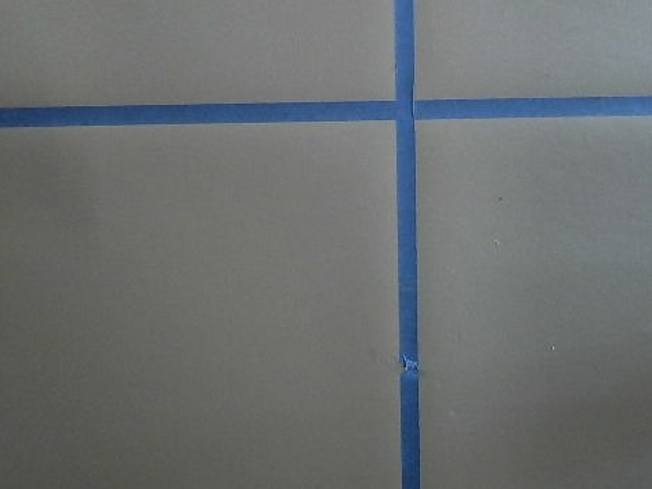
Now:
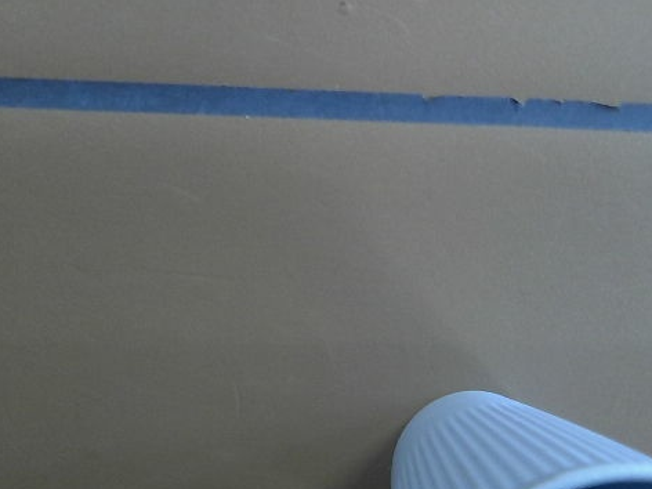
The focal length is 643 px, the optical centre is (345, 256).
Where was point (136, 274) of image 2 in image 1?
out of view
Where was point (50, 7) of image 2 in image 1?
[616, 50]
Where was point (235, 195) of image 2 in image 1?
out of view
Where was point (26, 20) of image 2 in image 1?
[602, 59]
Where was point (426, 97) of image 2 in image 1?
out of view
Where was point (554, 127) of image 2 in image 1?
out of view
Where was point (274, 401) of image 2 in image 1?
out of view
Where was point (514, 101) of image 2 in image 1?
out of view
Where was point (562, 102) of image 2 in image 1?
out of view
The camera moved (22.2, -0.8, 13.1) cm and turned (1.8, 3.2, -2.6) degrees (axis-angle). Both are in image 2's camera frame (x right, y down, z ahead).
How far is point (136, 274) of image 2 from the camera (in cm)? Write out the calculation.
Match in image 1: out of view, so can't triangulate
Estimated depth ~ 21.6 cm
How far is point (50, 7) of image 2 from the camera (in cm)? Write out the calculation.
Match in image 1: (616, 50)
Lens distortion: small
With the camera's turn undone = (616, 50) rotated by (-1.8, -3.2, 2.6) degrees = (581, 88)
Disparity in x = 581 - 50 = 531 px
Pixels from centre = 581 - 345 = 236 px
Depth = (focal length * move right - pixels from centre * move ahead) / disparity = (643 * 22.2 - 236 * 13.1) / 531 = (14274.6 - 3091.6) / 531 = 11183 / 531 = 21.1 cm
